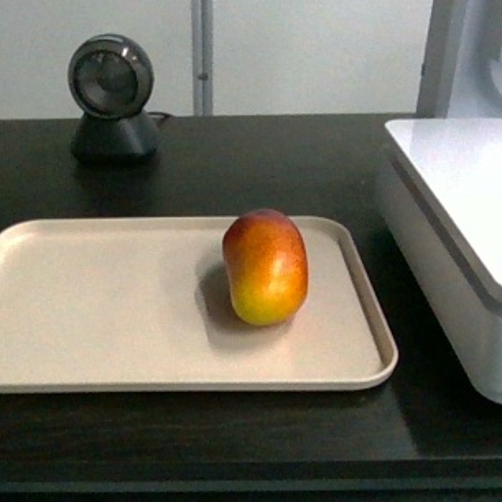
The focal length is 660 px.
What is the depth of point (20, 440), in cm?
38.3
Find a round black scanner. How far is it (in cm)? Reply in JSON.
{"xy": [111, 96], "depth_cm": 71.2}
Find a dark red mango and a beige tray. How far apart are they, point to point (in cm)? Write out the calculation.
Dark red mango: at (267, 267), depth ≈ 44.4 cm
Beige tray: at (101, 316), depth ≈ 48.2 cm
Difference in the image plane ≈ 12.2 cm
Depth difference = 48.2 − 44.4 = 3.8 cm
Distance = √(difference in the image plane² + depth difference²) = √(12.2² + 3.8²) = 12.8 cm
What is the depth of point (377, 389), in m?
0.411
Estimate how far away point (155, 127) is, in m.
0.774
